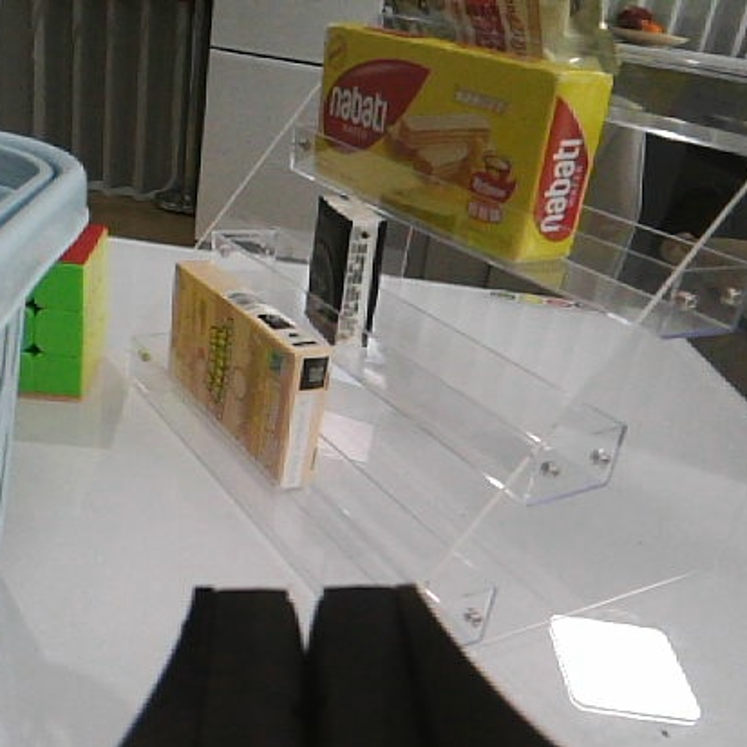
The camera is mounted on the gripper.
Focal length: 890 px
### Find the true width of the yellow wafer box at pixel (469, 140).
The physical width of the yellow wafer box at pixel (469, 140) comes out to 9.1 centimetres.

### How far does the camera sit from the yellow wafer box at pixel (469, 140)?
From where the picture was taken, the yellow wafer box at pixel (469, 140) is about 45.9 centimetres away.

